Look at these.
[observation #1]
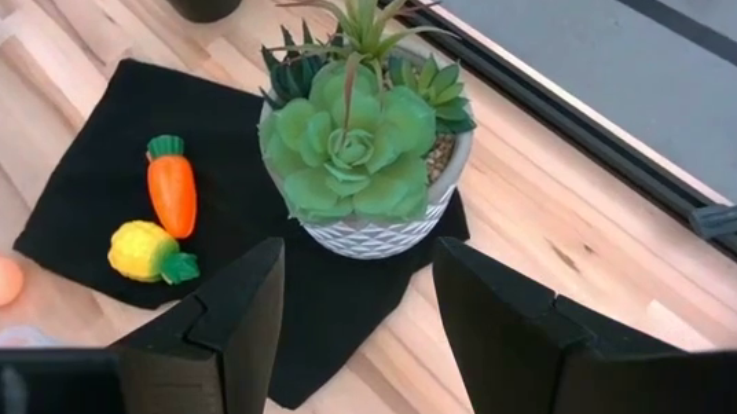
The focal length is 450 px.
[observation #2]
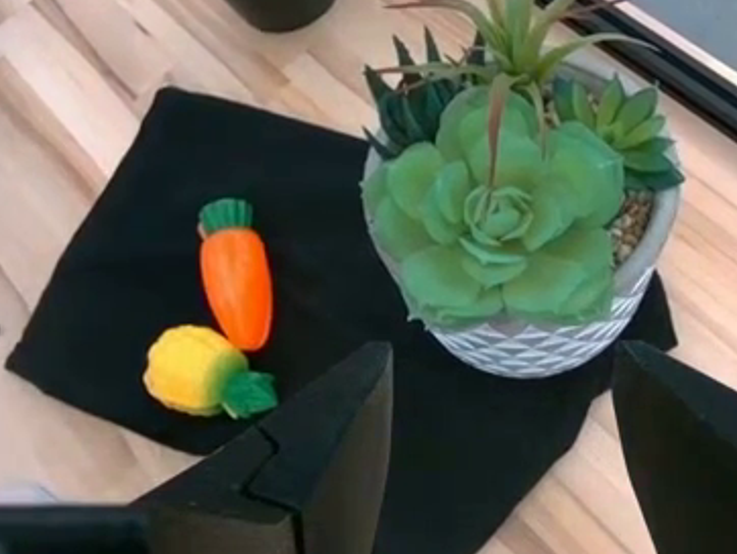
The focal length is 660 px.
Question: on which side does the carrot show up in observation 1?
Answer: left

